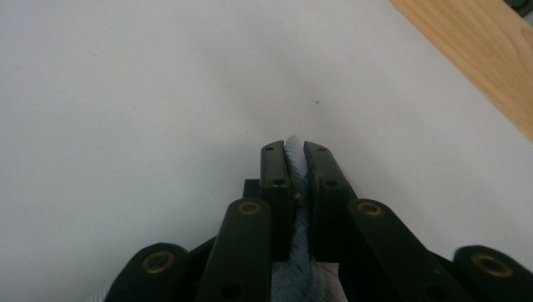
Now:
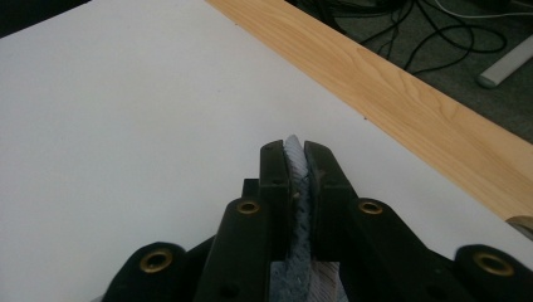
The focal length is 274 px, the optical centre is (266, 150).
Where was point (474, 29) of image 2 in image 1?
out of view
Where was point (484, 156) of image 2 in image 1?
out of view
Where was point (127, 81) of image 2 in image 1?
[113, 45]
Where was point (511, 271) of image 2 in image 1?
on the gripper
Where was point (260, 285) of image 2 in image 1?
on the gripper
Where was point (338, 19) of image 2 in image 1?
out of view
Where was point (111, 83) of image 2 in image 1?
[74, 46]
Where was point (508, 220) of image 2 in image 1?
out of view
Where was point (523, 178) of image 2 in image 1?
out of view
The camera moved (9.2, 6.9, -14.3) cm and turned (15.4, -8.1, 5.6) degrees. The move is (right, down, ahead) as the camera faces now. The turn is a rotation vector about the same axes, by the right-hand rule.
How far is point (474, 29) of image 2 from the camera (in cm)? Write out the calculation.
Same point in image 1: out of view, so can't triangulate
Depth by eye: about 127.9 cm
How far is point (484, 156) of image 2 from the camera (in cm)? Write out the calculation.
Same point in image 1: out of view, so can't triangulate
Depth by eye: about 23.9 cm
